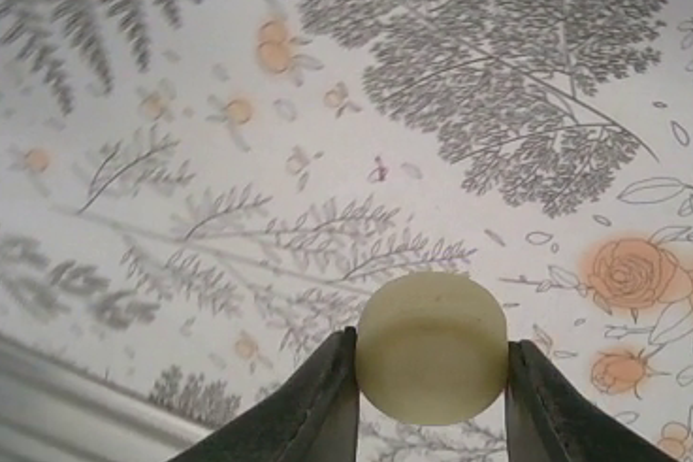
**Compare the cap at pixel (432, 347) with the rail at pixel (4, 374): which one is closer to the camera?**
the cap

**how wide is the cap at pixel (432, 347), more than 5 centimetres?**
no

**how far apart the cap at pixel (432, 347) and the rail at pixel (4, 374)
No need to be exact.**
28 centimetres

